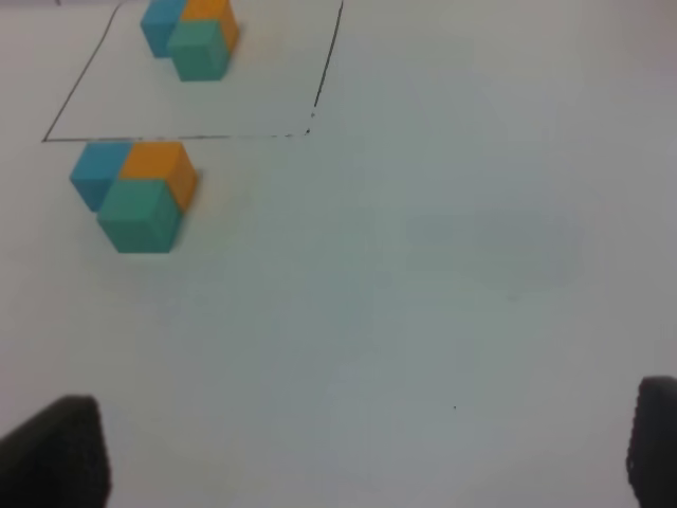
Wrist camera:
**Question:** Find the depth of the spot at pixel (x=286, y=363). Give it in centimeters. Just the number.
**Answer:** 41

**Question:** What's the 3D distance the spot at pixel (x=637, y=443) to the spot at pixel (x=94, y=258)? Give it in centimeters. Just the number.
**Answer:** 44

**Question:** What is the depth value of the block group near (x=139, y=215)? Give it in centimeters. Just the number. If something is missing from the image, reply "None".
**Answer:** 46

